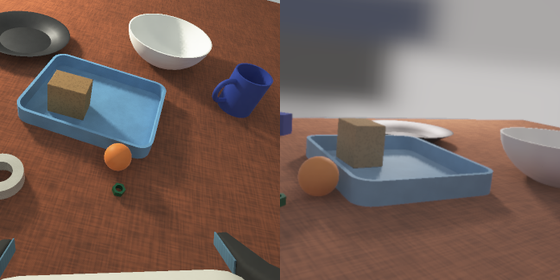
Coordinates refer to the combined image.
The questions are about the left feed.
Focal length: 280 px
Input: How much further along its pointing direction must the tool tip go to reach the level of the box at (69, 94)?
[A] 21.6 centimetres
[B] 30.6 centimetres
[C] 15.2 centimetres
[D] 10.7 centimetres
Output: B
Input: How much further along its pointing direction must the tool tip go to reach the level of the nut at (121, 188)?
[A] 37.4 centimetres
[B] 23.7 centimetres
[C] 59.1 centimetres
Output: B
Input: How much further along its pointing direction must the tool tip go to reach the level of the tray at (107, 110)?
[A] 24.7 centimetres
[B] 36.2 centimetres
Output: B
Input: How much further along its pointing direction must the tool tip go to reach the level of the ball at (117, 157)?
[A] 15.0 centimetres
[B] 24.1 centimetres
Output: B
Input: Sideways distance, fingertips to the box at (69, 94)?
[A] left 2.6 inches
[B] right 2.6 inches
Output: A
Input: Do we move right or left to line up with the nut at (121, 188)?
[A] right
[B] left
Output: A
